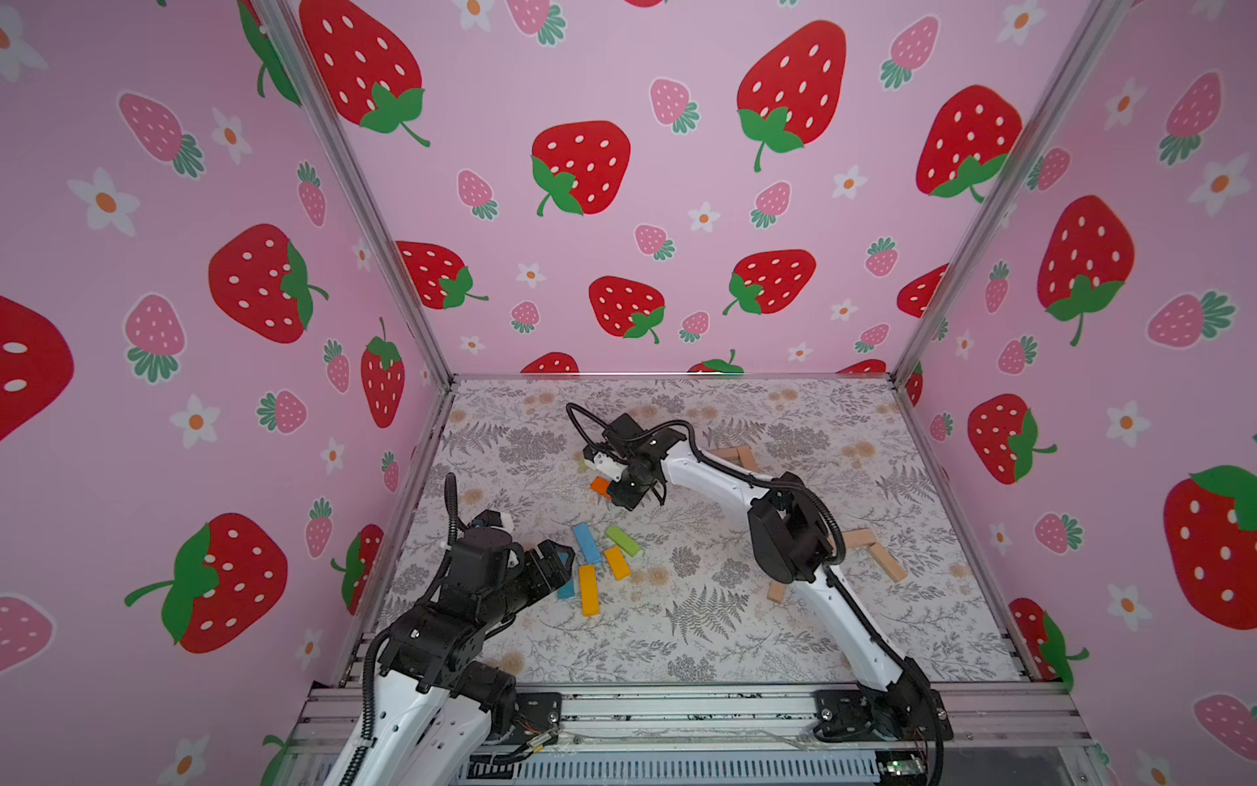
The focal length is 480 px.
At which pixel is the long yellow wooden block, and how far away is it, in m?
(588, 575), 0.898 m
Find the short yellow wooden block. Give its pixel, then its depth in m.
(621, 570), 0.904 m
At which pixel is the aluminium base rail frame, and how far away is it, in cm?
(655, 733), 73.9 cm
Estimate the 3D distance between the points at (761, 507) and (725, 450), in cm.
47.4
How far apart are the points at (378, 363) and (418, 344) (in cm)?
18.1
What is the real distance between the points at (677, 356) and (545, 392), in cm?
34.6
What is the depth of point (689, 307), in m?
1.118
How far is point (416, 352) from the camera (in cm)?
116.0
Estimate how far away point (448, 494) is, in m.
0.589
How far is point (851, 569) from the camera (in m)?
0.912
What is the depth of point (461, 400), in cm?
119.1
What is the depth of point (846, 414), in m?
1.157
